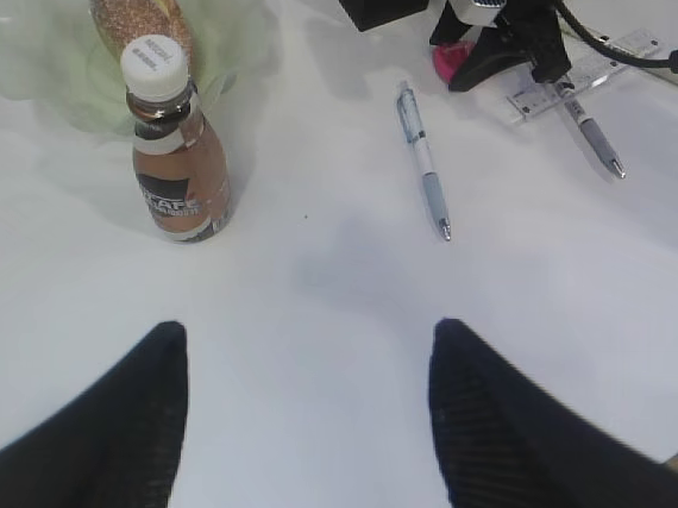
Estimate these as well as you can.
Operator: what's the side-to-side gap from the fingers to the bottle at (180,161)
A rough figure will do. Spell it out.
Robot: left seventy-two millimetres
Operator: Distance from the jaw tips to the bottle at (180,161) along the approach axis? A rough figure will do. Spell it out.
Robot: two hundred twenty-five millimetres
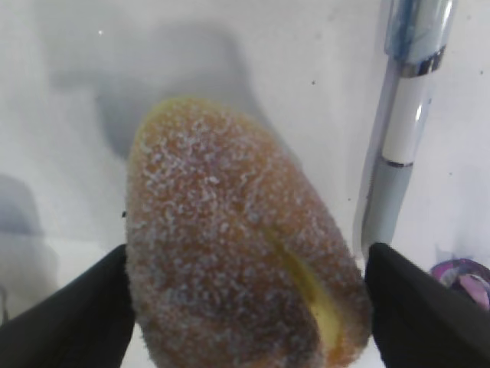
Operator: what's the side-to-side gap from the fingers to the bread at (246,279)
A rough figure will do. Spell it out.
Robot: left two millimetres
